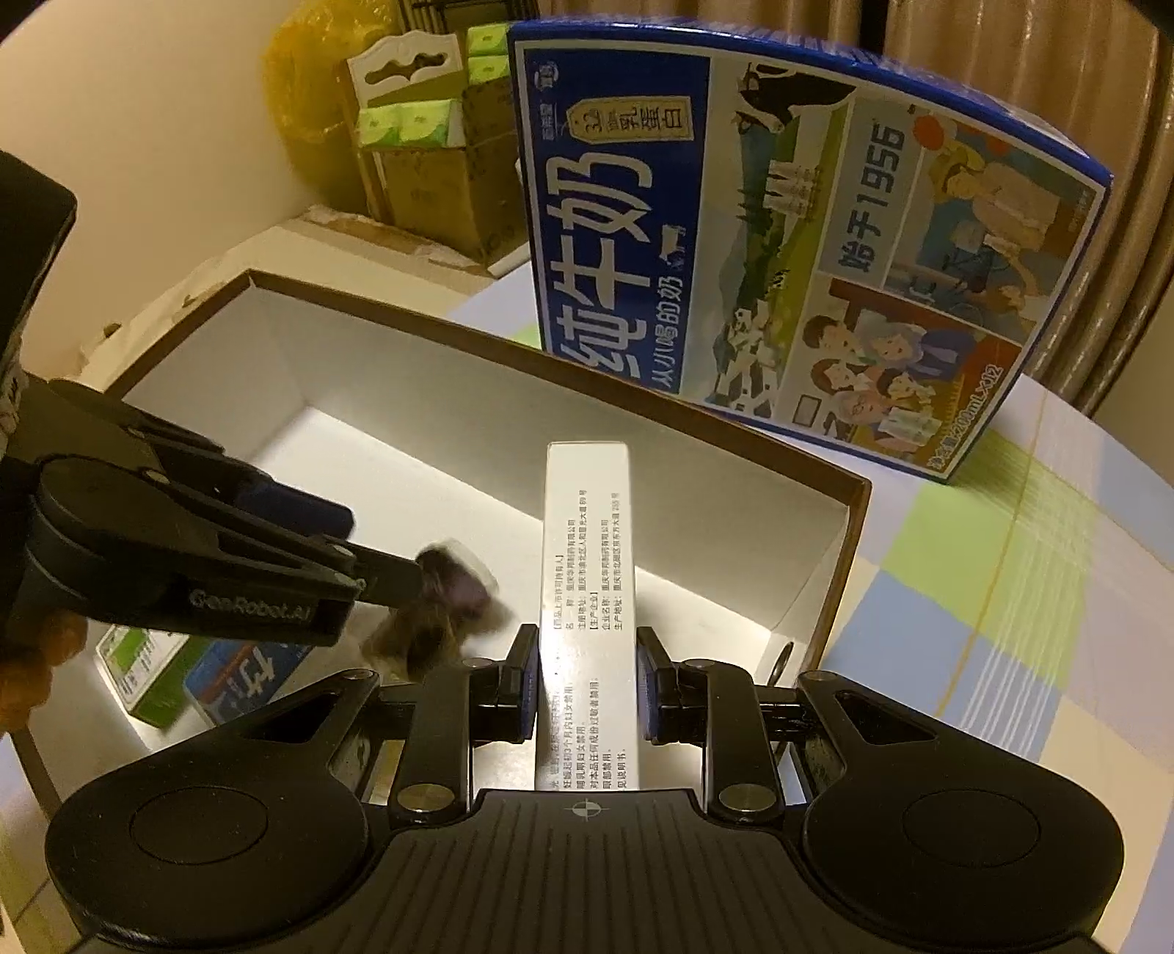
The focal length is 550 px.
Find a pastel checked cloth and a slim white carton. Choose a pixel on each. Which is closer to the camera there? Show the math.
Pastel checked cloth: at (991, 588), depth ≈ 25.7 cm
Slim white carton: at (588, 580), depth ≈ 13.6 cm
Depths: 13.6 < 25.7
Closer: slim white carton
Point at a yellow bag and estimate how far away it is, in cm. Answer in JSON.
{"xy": [321, 97], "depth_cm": 93.6}
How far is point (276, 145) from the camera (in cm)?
107.9
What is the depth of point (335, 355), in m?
0.276
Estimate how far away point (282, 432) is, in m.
0.340
